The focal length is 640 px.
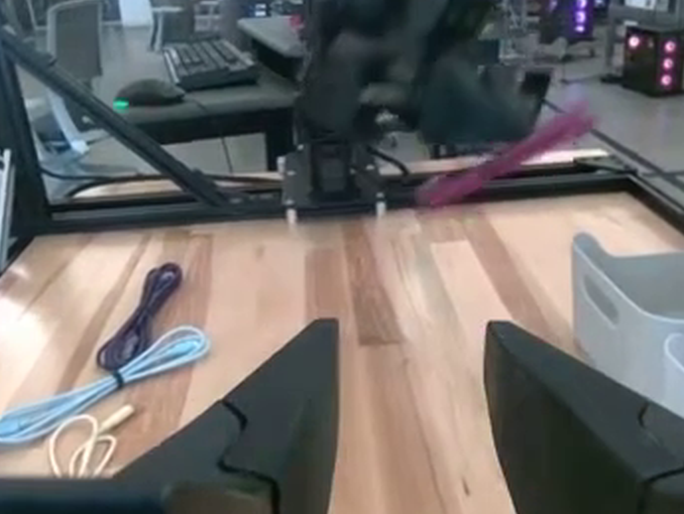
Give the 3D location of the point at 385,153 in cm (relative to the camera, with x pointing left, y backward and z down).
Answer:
(-5.8, -85.3, -13.6)

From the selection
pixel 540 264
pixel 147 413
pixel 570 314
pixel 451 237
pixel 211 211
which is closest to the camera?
pixel 147 413

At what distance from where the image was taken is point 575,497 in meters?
0.074

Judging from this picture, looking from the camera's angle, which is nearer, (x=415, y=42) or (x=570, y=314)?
(x=415, y=42)

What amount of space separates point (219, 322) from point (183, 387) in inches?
3.67

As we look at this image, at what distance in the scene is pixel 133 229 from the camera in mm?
767

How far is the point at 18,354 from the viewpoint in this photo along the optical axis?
1.766ft

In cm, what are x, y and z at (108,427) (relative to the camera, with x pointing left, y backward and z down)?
(15.8, -44.5, 11.5)

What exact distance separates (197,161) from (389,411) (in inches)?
28.24

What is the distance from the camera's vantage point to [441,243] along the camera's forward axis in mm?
680

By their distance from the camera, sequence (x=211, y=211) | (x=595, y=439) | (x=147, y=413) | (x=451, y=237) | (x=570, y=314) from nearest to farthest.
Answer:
(x=595, y=439) → (x=147, y=413) → (x=570, y=314) → (x=451, y=237) → (x=211, y=211)

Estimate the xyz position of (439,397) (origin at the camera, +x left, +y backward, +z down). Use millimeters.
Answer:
(-68, -453, 97)

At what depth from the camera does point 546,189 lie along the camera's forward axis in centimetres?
78.4

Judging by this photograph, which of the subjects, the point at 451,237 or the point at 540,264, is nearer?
the point at 540,264

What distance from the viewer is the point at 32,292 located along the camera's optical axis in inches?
24.95

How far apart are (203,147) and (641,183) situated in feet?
2.191

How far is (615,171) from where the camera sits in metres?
0.801

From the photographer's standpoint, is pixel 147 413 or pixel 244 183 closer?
pixel 147 413

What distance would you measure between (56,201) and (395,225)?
1.389 feet

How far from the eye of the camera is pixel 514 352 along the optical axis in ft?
0.303

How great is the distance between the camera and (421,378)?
47.6 cm

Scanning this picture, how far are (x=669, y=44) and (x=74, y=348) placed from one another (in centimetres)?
487.6

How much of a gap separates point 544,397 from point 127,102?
1.094m
